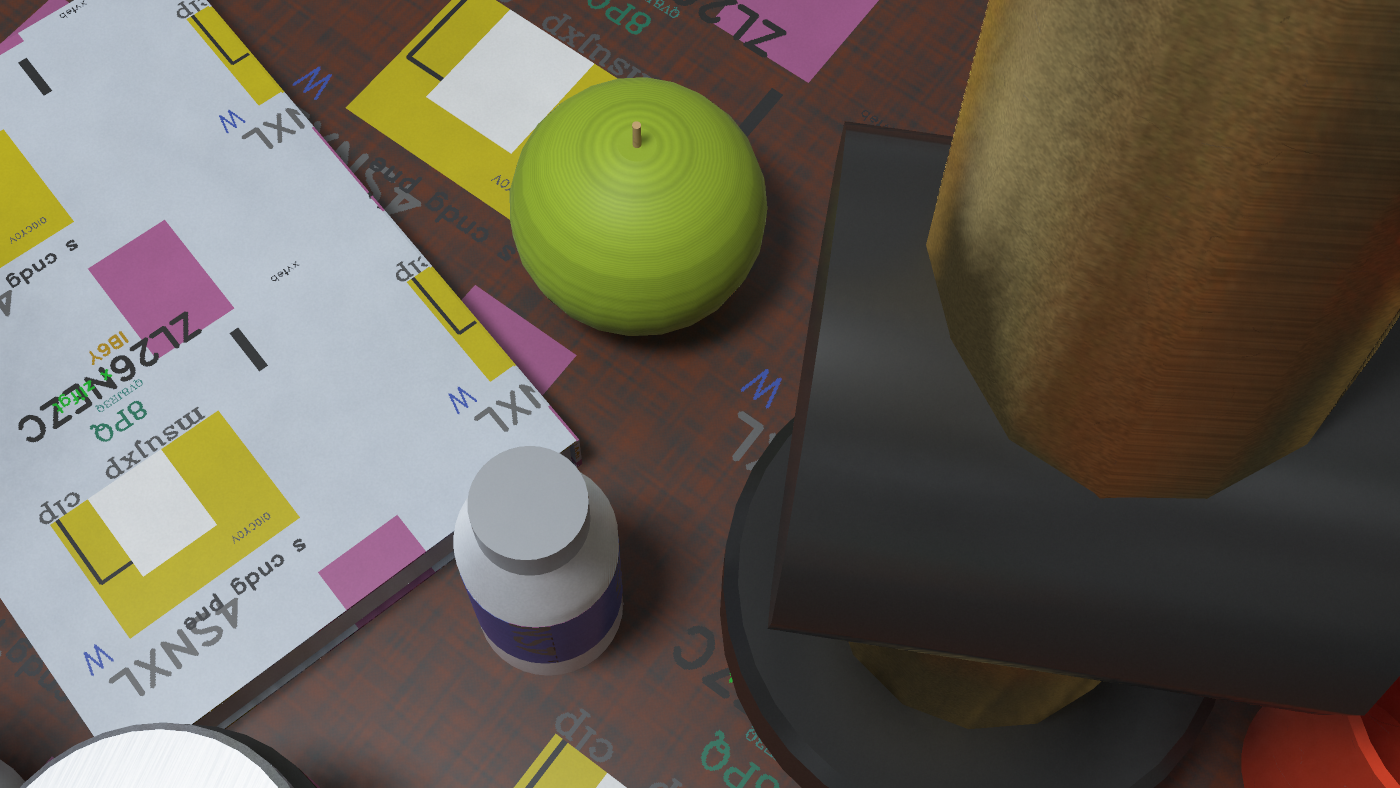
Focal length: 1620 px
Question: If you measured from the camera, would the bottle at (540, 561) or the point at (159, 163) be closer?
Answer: The bottle at (540, 561).

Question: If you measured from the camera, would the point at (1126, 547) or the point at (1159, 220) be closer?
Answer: The point at (1159, 220).

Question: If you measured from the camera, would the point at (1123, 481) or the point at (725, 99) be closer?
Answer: The point at (1123, 481).

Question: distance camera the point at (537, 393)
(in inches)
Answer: 19.3in.

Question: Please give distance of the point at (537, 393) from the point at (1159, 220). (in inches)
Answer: 11.1in.

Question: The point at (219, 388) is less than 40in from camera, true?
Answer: Yep.

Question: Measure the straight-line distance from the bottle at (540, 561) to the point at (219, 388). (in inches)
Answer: 5.7in.

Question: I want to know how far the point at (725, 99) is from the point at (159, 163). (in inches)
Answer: 7.4in.

